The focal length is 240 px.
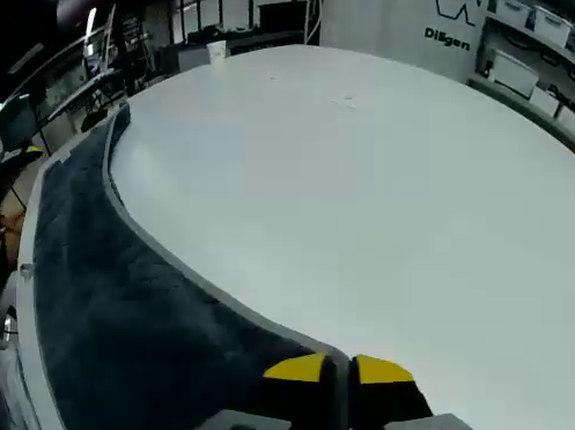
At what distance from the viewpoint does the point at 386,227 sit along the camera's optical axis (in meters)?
0.18

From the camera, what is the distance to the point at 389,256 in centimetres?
16.5

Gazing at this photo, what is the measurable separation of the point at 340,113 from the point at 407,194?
187 millimetres

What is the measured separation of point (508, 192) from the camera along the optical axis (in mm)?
210

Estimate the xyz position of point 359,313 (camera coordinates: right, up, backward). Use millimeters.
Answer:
(43, -61, -137)

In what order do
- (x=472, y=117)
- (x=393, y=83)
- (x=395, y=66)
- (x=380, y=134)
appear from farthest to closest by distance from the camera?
(x=395, y=66)
(x=393, y=83)
(x=472, y=117)
(x=380, y=134)

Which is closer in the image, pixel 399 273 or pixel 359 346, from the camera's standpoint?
pixel 359 346

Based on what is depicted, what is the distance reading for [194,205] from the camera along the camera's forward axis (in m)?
0.22

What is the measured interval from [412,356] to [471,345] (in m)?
0.05

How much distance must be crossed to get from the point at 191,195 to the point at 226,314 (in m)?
0.14

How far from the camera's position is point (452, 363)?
104 mm

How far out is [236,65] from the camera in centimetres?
68.0

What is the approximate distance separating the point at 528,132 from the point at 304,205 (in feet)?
2.19

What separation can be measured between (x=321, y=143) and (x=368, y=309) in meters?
0.20

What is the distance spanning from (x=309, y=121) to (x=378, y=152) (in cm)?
10.9

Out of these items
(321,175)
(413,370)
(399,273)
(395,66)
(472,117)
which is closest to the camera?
(413,370)

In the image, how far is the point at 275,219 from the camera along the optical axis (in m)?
0.20

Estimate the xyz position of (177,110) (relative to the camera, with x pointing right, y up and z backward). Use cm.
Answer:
(-22.4, 20.9, -42.0)

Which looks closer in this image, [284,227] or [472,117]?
[284,227]

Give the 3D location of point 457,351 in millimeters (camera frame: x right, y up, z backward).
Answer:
(104, -85, -108)

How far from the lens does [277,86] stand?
0.45 meters

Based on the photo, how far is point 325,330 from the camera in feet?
0.43

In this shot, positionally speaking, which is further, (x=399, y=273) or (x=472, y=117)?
(x=472, y=117)
